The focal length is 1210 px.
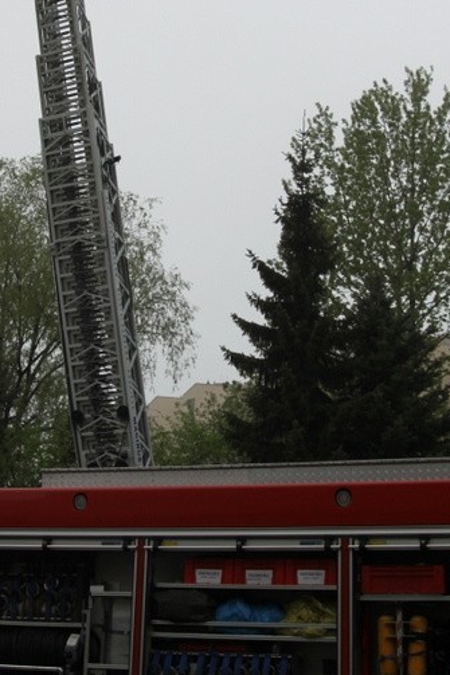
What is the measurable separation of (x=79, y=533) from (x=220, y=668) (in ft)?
4.79

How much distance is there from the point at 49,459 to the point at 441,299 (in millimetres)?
10051

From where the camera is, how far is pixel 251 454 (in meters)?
24.3

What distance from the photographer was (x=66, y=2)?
18.6 metres

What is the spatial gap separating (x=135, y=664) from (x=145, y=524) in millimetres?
1006

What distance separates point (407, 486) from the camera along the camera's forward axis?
851cm

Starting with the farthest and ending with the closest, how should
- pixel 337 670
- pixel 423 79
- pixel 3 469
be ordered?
pixel 423 79 > pixel 3 469 > pixel 337 670

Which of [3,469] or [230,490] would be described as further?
[3,469]

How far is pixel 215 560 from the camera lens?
29.4 feet

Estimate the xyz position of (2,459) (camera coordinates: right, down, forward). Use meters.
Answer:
(-4.44, 2.43, 24.20)

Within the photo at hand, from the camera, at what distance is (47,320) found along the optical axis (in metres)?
32.2

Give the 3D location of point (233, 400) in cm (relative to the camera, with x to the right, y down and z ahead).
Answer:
(20, 165, 3202)

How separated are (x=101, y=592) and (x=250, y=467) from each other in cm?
146

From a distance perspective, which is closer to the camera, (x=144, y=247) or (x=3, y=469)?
(x=3, y=469)

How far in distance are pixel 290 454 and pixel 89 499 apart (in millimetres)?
14414

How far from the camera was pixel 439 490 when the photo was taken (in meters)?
8.41

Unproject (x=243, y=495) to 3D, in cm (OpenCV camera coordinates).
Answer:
(13, 115, 890)

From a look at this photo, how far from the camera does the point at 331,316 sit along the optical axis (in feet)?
84.1

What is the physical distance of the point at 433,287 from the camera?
96.0ft

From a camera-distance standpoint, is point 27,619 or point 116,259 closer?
point 27,619

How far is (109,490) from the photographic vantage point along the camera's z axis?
9.28 metres

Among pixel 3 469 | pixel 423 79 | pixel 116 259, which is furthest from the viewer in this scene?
pixel 423 79

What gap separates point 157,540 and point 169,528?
0.13 metres
